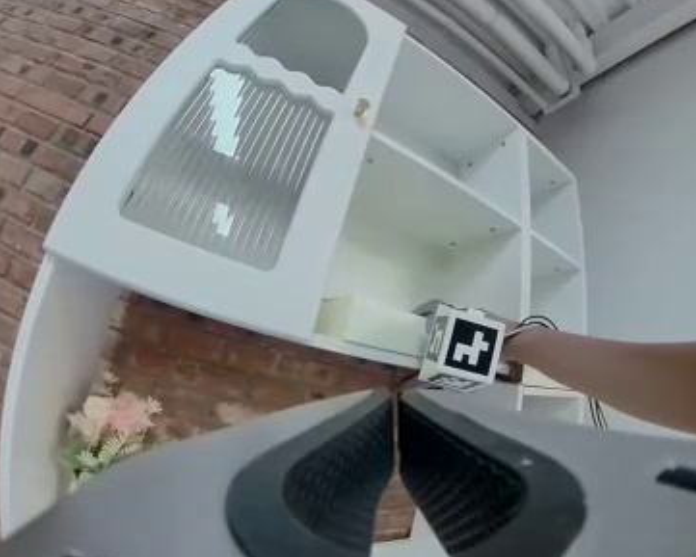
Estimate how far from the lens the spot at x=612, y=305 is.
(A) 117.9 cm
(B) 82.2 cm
B
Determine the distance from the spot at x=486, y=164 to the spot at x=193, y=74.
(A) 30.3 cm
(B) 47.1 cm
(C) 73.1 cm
C
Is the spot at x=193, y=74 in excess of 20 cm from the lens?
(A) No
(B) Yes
B
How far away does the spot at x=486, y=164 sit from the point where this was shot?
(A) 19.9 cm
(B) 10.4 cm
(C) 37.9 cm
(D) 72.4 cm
D
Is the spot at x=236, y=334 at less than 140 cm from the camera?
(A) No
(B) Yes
B
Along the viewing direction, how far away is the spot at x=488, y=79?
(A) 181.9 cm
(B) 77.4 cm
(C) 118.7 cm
C
